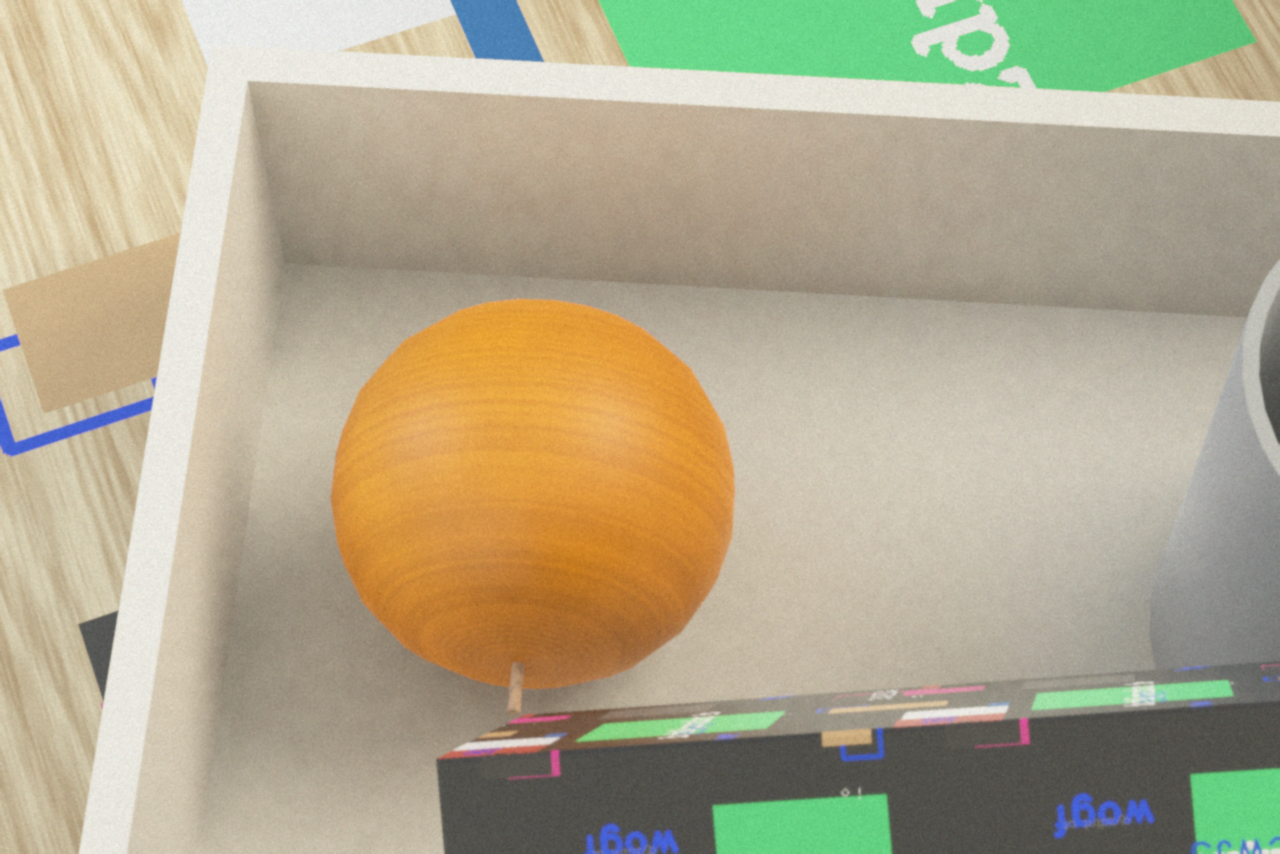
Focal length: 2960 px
From where the picture was taken, the spot at pixel (278, 571) is about 636mm away.
The distance from the camera to the spot at pixel (959, 158) is 618mm.
In this image, the depth of the spot at pixel (255, 634) is roughly 629mm.
